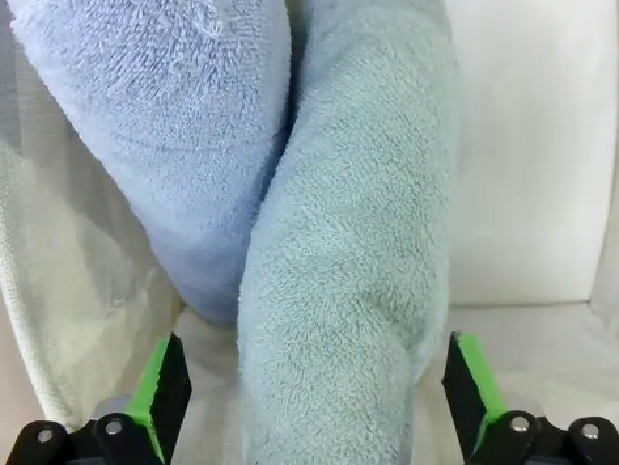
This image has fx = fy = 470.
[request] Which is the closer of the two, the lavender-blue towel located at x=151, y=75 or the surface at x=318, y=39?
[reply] The lavender-blue towel located at x=151, y=75.
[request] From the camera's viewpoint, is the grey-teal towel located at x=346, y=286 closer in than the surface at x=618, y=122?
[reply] Yes.
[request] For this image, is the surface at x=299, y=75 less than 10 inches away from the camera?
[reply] Yes.
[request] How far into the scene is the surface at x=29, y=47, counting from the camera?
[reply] ~9.1 centimetres.
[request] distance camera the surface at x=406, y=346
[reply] ~12.4 centimetres.
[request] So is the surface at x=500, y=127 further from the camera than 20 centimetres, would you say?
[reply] Yes.
